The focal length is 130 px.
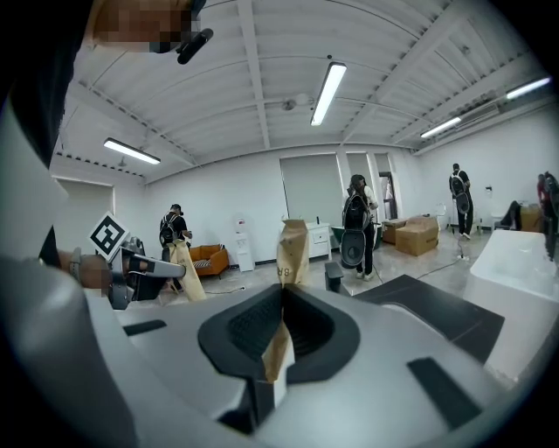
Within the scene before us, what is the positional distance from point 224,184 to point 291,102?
235.6 centimetres

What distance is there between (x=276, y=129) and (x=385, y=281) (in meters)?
3.36

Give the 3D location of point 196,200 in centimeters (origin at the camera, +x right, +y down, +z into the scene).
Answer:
(-222.9, -50.3, 300.1)

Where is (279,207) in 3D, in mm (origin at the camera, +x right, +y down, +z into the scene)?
(-114, -301, 3116)

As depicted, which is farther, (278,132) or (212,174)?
(212,174)

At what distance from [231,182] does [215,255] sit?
68.89 inches

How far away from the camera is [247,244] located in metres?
2.81

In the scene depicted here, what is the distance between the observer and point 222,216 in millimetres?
3047

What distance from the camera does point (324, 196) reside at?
3232 millimetres

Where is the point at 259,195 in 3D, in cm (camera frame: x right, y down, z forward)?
(-57.5, -59.6, 309.0)

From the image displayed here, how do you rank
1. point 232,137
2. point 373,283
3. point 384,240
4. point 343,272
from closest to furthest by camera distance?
1. point 373,283
2. point 343,272
3. point 232,137
4. point 384,240

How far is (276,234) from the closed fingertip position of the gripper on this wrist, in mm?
3022

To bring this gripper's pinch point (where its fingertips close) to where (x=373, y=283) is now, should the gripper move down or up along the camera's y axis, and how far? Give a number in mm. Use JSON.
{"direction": "down", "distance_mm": 830}

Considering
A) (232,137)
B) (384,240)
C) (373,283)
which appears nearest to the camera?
(373,283)

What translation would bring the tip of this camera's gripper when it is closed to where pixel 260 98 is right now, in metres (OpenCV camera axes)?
(-0.309, -1.716, 1.294)

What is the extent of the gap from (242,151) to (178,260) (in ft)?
10.68

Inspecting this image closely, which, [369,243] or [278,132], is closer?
[369,243]

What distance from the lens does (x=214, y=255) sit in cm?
258.4

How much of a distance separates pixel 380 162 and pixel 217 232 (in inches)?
197.64

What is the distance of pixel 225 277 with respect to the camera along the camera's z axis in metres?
2.53

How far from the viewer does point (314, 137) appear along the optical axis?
290.1cm

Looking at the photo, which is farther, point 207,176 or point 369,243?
point 207,176

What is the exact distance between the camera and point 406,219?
2.57 m

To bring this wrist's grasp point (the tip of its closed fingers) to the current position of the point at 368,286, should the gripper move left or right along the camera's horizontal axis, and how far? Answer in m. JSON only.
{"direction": "right", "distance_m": 1.159}

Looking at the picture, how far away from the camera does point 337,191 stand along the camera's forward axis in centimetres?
325.8

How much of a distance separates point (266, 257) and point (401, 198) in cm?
425.5

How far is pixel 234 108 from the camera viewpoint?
1659mm
